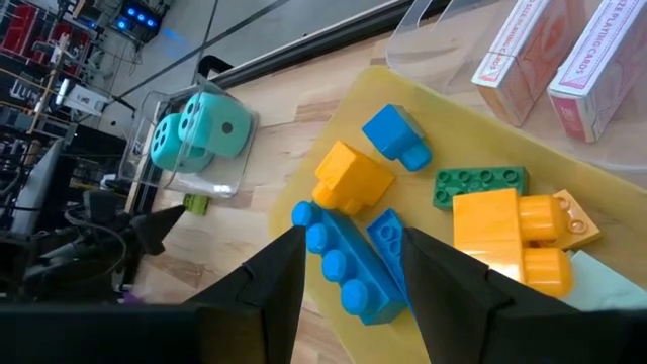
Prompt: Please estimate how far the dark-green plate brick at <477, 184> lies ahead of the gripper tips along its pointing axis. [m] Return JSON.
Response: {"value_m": 0.133}

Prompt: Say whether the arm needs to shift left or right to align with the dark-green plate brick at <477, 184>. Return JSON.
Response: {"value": "right"}

